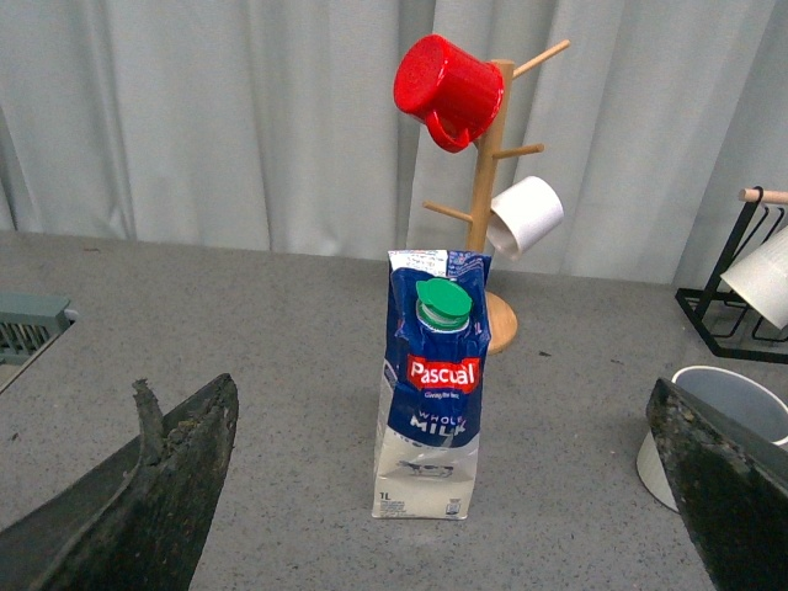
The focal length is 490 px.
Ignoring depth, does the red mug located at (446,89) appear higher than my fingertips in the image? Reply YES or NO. YES.
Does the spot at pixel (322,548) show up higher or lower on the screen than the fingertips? The spot at pixel (322,548) is lower in the picture.
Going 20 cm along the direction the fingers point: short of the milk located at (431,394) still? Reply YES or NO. NO
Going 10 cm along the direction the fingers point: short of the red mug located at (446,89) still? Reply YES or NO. YES
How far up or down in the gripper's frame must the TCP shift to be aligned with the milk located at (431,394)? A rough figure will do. It's 12 cm down.
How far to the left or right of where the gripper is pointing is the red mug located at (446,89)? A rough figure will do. Close to 3 cm to the right.
